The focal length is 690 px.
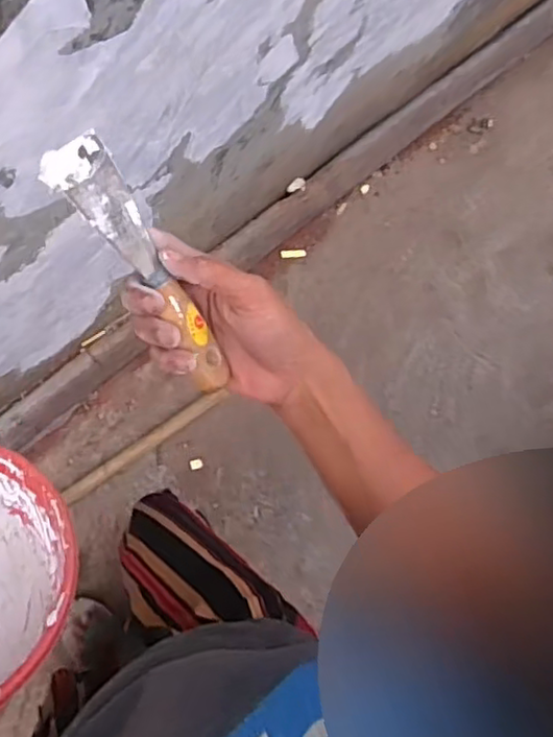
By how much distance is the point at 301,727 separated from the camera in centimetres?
29.8

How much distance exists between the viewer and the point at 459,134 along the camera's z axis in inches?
70.87

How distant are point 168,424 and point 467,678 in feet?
3.88

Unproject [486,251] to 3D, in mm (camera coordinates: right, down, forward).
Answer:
(485, -297, 1742)

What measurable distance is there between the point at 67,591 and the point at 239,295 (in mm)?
358

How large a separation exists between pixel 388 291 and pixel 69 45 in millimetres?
1143

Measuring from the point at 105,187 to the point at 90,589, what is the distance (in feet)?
3.62

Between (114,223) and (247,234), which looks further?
(247,234)

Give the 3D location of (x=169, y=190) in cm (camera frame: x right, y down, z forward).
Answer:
(-17.2, -28.8, 105.7)

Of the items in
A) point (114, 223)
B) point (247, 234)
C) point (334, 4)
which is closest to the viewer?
point (114, 223)

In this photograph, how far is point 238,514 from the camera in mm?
1424

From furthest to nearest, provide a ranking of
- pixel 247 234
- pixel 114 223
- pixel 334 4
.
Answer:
1. pixel 247 234
2. pixel 334 4
3. pixel 114 223

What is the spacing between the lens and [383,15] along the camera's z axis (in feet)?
3.66

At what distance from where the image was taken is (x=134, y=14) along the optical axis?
0.61 metres

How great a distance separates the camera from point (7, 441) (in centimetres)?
129.1

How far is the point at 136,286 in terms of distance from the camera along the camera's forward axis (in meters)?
0.39

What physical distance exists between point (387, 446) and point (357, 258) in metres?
1.23

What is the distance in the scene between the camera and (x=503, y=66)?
6.052ft

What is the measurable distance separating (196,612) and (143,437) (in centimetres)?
76.7

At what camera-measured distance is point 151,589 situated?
79.9 cm

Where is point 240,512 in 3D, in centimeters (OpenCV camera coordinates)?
(-8.4, 27.1, 142.5)
